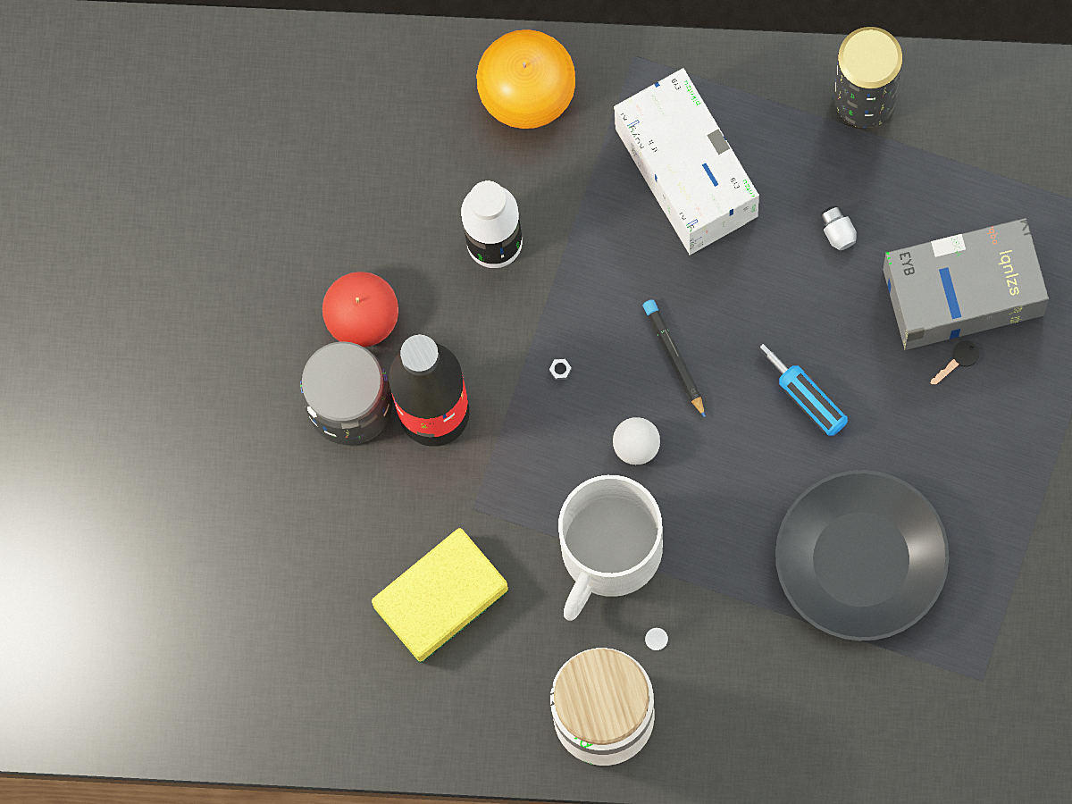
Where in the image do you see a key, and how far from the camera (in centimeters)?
(958, 359), 411.6 centimeters

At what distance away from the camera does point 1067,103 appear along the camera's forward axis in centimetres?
416.3

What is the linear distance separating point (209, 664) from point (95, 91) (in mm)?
509

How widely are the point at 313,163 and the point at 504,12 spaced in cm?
77.1

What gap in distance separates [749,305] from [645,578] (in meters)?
0.256

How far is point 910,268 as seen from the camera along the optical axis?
13.361 feet

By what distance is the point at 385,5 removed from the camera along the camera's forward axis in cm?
490.2

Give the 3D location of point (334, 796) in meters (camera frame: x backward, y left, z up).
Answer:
(-4.997, 0.207, -0.404)

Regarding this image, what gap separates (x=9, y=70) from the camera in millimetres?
4199

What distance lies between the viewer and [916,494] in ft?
13.362

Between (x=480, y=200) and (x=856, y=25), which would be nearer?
(x=480, y=200)

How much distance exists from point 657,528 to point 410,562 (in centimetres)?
21.4

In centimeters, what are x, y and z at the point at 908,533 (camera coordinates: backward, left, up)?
(-408.4, -31.2, -11.0)

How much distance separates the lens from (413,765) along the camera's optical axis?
406.4 cm

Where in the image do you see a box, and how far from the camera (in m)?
[686, 161], 4.083 m

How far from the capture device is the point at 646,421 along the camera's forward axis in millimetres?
4086

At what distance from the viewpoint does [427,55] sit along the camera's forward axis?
419.0 centimetres

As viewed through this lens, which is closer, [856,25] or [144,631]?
[144,631]
